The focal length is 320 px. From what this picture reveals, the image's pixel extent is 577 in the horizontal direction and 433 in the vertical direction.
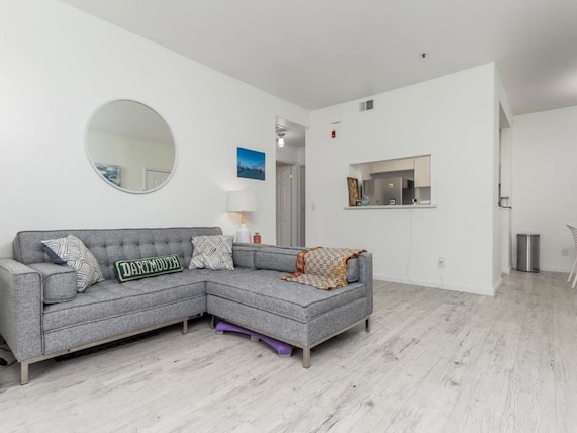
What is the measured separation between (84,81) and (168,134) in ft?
2.74

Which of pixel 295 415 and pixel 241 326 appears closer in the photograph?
pixel 295 415

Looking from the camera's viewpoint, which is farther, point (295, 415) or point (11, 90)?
point (11, 90)

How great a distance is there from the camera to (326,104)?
497 cm

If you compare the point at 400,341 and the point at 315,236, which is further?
the point at 315,236

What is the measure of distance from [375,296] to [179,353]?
2285 mm

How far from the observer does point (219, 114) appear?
3.79 m

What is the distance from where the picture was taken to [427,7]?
2670 millimetres

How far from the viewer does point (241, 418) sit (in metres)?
1.44

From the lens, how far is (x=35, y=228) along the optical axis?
2346mm

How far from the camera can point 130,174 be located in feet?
9.69

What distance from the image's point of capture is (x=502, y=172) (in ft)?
17.7

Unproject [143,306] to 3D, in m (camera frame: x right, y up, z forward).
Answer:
(-0.97, -0.60, 2.11)

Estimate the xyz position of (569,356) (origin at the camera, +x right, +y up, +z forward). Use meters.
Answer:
(1.79, -0.90, 2.13)

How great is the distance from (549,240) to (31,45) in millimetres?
7140

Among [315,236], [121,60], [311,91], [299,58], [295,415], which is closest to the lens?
[295,415]

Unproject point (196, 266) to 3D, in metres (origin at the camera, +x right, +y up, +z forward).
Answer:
(-0.85, -0.46, 2.91)

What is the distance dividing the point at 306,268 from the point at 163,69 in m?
2.48

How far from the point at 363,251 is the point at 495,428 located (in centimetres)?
134

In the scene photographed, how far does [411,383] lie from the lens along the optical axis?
176cm

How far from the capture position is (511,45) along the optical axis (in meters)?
3.29

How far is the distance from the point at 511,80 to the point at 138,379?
5.11 metres

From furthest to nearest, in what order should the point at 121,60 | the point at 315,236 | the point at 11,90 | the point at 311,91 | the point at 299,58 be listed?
the point at 315,236, the point at 311,91, the point at 299,58, the point at 121,60, the point at 11,90
